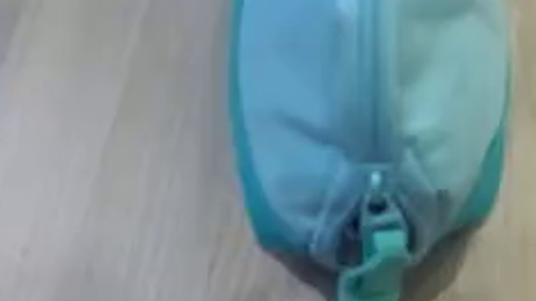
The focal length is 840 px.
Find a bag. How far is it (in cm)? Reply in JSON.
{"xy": [368, 58], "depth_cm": 20.4}
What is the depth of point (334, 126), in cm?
21.1
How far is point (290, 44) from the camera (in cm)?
22.3
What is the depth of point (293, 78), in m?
0.223
